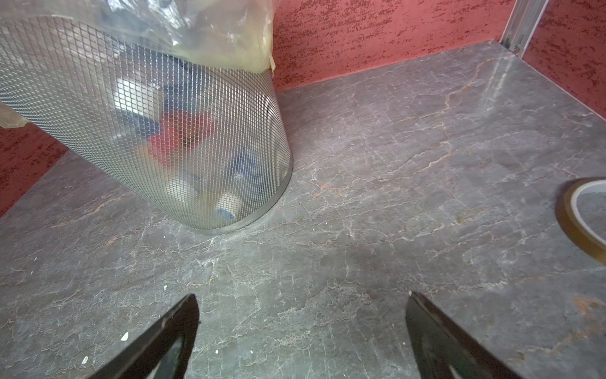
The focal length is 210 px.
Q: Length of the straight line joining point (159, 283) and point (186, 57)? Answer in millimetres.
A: 273 mm
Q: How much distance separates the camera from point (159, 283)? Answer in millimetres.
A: 284 mm
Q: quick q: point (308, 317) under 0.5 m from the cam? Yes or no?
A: yes
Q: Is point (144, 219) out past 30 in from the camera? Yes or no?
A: no
